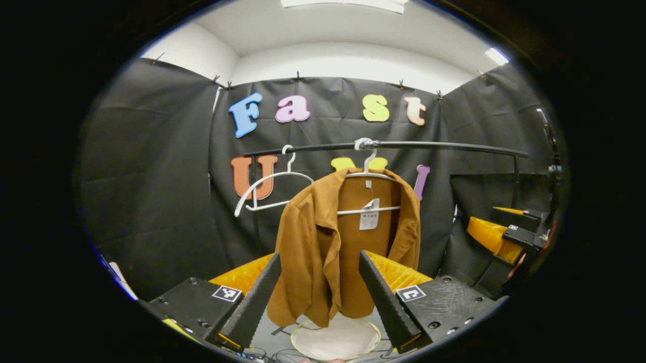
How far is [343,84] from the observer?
34.38 inches

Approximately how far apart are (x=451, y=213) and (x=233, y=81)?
80.16 inches

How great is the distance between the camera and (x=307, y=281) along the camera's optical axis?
346mm

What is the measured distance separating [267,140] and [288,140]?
0.133 meters

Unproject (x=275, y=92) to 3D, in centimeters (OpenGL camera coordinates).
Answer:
(-31.9, 72.9, -88.8)

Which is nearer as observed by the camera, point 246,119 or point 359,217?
point 359,217

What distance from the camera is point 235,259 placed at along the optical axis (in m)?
0.921

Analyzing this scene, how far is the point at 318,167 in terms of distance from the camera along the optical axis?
901 millimetres

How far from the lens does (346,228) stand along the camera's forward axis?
1.236 ft

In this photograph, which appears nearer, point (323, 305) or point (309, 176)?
point (323, 305)

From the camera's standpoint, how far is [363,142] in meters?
0.334

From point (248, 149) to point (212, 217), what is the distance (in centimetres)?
55.6

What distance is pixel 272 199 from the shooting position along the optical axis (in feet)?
2.935

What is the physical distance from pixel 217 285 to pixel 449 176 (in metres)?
1.156

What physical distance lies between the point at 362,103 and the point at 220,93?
3.415 ft

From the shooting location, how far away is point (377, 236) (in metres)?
0.388

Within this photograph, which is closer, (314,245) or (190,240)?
(314,245)

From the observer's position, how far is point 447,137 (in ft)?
2.580

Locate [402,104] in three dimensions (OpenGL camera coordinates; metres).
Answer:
(0.542, 0.636, -0.865)

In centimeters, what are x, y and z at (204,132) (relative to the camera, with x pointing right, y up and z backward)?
(-78.0, 41.3, -80.4)

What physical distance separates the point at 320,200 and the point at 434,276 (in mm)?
1242
